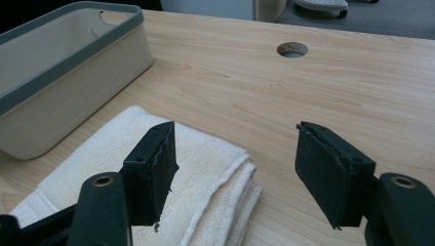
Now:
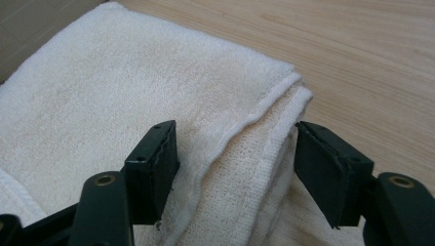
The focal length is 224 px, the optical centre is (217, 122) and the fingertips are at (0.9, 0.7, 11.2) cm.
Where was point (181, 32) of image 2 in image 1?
[180, 130]
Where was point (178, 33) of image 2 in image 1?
[178, 130]
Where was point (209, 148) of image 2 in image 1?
[200, 201]
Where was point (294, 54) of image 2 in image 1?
[254, 134]
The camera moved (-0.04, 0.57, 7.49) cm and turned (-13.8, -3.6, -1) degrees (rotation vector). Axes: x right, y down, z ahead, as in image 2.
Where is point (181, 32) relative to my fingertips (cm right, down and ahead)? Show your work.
Same point in image 1: (180, 130)
Lens distortion: small
Corrected for the turn = (180, 130) rotated by (13.8, 3.6, 1) degrees = (194, 75)
Shift in y = 75 − 32 = 43 px
Pixels from centre = 75 − 122 = -47 px
Depth = (focal length × move down − pixels from centre × move ahead) ÷ shift = (224 × 0.57 − (-47) × 7.49) ÷ 43 = (127.68 − (-352.03)) ÷ 43 = 479.71 ÷ 43 = 11.2 cm
Right of the camera = (x − centre x) × depth ÷ focal length = (181 − 217) × 11.2 ÷ 224 = -1.8 cm
Down from the camera = (y − centre y) × depth ÷ focal length = (32 − 122) × 11.2 ÷ 224 = -4.5 cm
Offset = (right, down, depth) − fingertips = (-1.8, -4.5, 11.2) − (0.9, 0.7, 11.2) = (-2.7, -5.2, 0.0) cm
If I closed now, would that point be between the fingertips? no
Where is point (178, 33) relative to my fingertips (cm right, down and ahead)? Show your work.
Same point in image 1: (178, 130)
Lens distortion: small
Corrected for the turn = (178, 130) rotated by (13.8, 3.6, 1) degrees = (192, 75)
Shift in y = 75 − 33 = 42 px
Pixels from centre = 75 − 122 = -47 px
Depth = (focal length × move down − pixels from centre × move ahead) ÷ shift = (224 × 0.57 − (-47) × 7.49) ÷ 42 = (127.68 − (-352.03)) ÷ 42 = 479.71 ÷ 42 = 11.4 cm
Right of the camera = (x − centre x) × depth ÷ focal length = (178 − 217) × 11.4 ÷ 224 = -2.0 cm
Down from the camera = (y − centre y) × depth ÷ focal length = (33 − 122) × 11.4 ÷ 224 = -4.5 cm
Offset = (right, down, depth) − fingertips = (-2.0, -4.5, 11.4) − (0.9, 0.7, 11.2) = (-2.9, -5.2, 0.2) cm
If I closed now, would that point be between the fingertips? no
